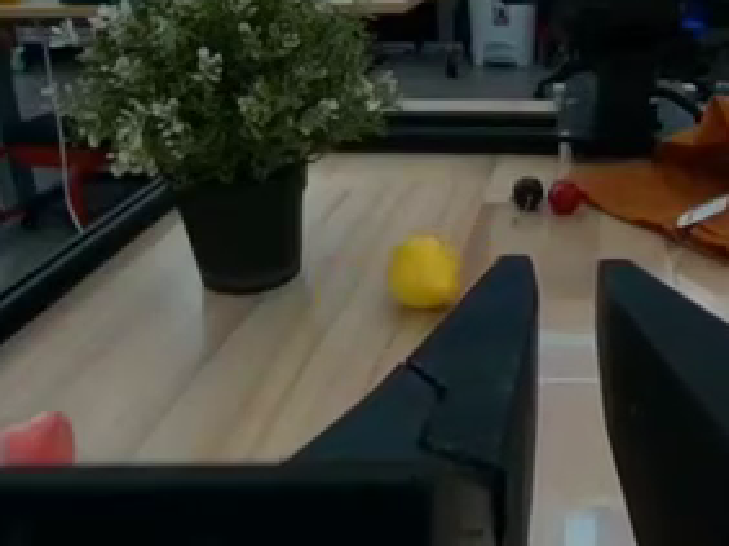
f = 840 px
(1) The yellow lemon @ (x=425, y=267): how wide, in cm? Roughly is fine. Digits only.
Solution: 4
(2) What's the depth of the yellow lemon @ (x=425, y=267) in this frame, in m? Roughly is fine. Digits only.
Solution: 0.49
